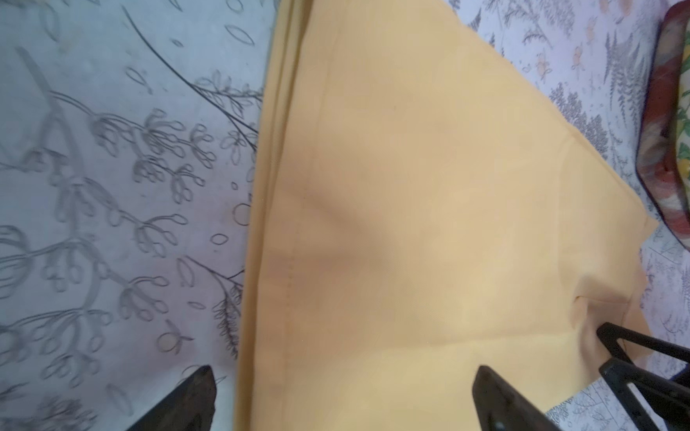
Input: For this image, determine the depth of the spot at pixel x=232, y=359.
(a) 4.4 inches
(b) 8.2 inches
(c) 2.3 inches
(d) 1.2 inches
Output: a
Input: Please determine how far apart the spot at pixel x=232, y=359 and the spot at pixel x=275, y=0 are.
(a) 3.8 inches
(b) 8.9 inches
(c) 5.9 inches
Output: c
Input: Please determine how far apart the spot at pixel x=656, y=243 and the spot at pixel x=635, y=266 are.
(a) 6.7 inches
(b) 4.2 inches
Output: b
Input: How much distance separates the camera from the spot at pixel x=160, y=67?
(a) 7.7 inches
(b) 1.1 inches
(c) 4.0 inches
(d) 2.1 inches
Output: c
